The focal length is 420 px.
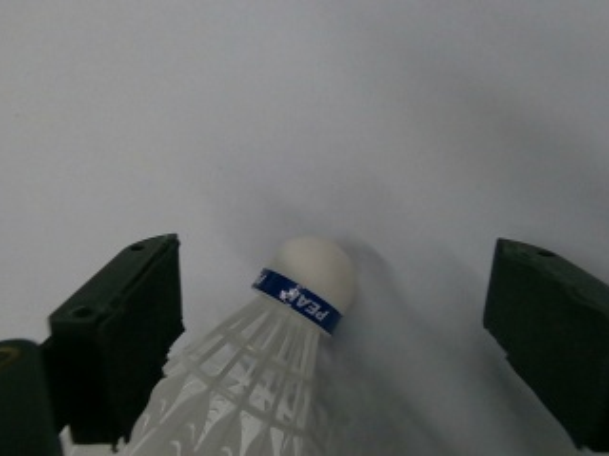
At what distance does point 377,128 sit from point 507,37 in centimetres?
4.4

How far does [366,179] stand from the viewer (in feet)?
0.416

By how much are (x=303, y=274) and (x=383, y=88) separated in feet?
0.212

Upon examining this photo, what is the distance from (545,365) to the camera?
0.248 feet

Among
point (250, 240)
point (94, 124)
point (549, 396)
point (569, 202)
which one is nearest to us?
point (549, 396)

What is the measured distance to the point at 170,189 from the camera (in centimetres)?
14.7

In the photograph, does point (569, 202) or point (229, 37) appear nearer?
point (569, 202)

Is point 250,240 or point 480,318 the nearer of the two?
point 480,318

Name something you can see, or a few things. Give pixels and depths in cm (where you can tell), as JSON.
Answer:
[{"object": "rounded cork nose", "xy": [318, 272], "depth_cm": 10.7}, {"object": "blue band", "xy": [299, 301]}, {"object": "white shuttlecock", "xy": [271, 371]}]

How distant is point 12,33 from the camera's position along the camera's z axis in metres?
0.183

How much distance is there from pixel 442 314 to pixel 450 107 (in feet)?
0.197

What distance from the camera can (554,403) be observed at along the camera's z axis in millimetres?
74

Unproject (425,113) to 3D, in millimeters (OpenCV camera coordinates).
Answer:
(36, -34, 124)

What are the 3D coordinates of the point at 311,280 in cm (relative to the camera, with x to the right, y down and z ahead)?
(0.2, 1.3, 10.5)

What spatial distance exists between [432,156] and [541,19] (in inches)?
1.90

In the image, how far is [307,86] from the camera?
13.7cm

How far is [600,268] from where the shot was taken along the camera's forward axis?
10.6 cm

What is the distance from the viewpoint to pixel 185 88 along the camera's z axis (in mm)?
151
